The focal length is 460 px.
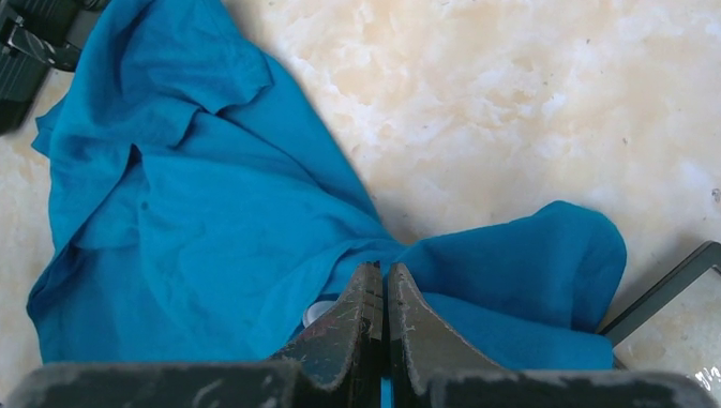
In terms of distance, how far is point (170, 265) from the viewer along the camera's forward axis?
11.76 inches

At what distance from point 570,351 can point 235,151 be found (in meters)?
0.22

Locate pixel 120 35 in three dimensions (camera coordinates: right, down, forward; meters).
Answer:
(-0.156, -0.110, 0.316)

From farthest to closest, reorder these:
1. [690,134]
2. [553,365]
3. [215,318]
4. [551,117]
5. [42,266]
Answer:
[42,266], [215,318], [551,117], [690,134], [553,365]

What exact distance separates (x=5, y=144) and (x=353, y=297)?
18.95 inches

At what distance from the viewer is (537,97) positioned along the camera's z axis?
0.23 metres

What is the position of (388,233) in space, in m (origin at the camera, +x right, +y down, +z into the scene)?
(0.015, 0.016, 0.239)

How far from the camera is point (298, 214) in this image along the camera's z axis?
25.8 centimetres

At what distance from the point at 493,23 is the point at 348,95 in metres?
0.09

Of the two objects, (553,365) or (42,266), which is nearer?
(553,365)

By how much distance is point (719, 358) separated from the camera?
0.18 metres

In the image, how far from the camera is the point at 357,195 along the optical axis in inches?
10.45

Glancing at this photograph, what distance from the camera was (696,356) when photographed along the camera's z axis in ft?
0.60

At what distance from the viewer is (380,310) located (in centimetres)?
10.7

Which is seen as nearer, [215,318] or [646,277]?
[646,277]

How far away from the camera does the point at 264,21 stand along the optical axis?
32.4 centimetres

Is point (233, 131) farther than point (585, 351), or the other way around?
point (233, 131)

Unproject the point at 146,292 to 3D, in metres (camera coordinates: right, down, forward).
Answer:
(-0.142, 0.059, 0.319)

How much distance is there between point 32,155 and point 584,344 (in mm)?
469

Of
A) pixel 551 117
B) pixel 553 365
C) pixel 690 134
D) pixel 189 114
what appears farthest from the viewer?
pixel 189 114

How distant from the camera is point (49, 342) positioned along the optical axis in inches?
14.57

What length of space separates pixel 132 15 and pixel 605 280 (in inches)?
12.65

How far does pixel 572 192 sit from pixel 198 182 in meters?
0.21
